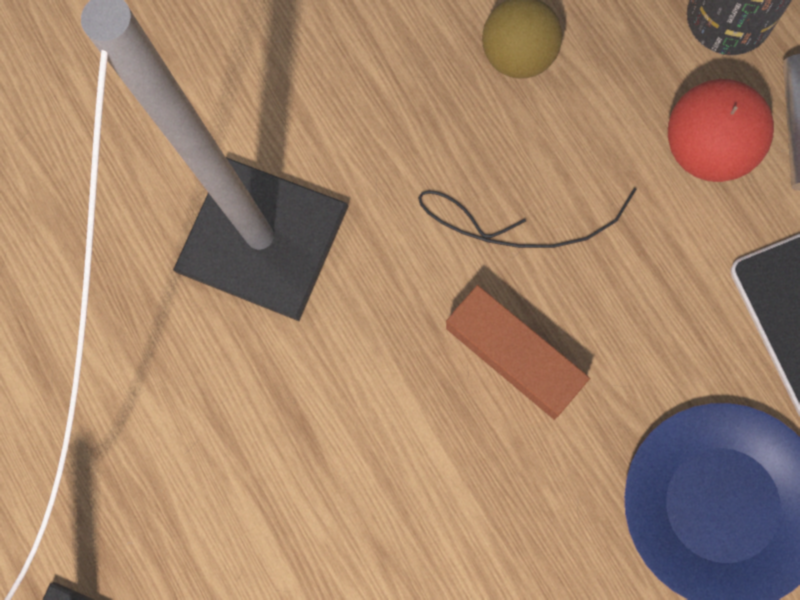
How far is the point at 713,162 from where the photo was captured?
31.94 inches

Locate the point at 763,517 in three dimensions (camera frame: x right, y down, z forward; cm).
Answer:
(28.3, 16.9, 80.7)

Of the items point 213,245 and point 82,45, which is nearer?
point 213,245

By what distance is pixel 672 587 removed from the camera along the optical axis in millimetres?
790

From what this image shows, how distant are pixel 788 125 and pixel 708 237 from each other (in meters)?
0.114

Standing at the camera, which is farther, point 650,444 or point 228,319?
point 228,319

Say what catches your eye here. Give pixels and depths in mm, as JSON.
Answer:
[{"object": "ball", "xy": [522, 38], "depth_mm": 835}, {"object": "plate", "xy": [718, 504], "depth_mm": 811}]

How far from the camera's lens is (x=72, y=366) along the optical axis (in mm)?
865

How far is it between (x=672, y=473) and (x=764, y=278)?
0.175 meters

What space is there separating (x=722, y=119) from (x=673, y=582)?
35.7 cm

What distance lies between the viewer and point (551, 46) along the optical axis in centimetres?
84.4

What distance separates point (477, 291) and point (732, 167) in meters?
0.222

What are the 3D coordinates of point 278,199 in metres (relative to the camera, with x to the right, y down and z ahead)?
(-0.102, -0.084, 0.869)

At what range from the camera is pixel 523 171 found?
2.881ft

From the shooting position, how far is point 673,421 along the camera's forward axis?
0.815 meters

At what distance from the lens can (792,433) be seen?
0.808 metres

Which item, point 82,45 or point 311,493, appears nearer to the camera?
point 311,493

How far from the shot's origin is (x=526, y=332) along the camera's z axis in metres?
0.809
